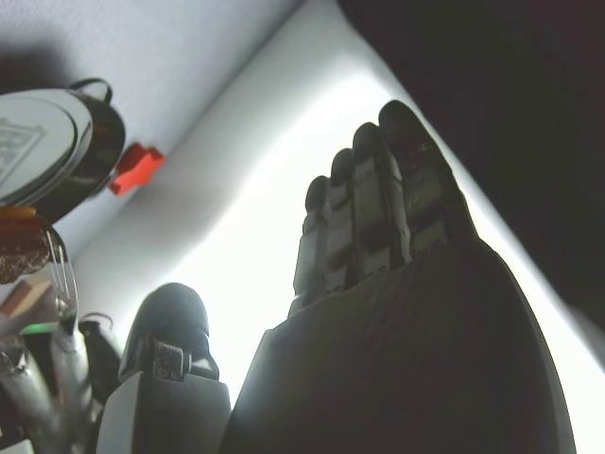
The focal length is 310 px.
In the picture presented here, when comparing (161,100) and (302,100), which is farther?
(302,100)

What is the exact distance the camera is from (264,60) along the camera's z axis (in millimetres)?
339

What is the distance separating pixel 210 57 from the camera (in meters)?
0.273

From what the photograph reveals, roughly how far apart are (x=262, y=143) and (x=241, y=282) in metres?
0.183

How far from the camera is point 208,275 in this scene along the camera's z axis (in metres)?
0.415

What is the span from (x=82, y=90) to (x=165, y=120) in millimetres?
117

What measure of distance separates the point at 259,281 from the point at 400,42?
334 mm

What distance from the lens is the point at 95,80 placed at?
0.191 metres

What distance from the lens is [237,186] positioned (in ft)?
1.244

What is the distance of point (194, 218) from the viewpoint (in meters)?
0.389

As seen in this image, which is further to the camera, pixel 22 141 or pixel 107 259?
pixel 107 259

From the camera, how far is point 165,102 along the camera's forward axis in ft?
0.896

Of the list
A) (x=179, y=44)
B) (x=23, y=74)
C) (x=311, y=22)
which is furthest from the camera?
(x=311, y=22)

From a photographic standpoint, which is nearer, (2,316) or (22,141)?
(22,141)

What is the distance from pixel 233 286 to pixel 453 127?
0.343m

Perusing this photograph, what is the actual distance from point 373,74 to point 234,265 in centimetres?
28.8

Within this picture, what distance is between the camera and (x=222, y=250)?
406 millimetres

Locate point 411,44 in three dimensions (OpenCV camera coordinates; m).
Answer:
(0.099, -0.220, 0.347)

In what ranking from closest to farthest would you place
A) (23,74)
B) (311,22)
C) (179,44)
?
1. (23,74)
2. (179,44)
3. (311,22)

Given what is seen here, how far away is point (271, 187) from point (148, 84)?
16.9 cm

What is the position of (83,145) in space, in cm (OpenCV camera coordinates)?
(-17.5, -7.0, 22.5)

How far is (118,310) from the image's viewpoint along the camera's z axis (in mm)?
424

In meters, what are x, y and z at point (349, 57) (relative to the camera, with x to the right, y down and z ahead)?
(0.029, -0.204, 0.345)
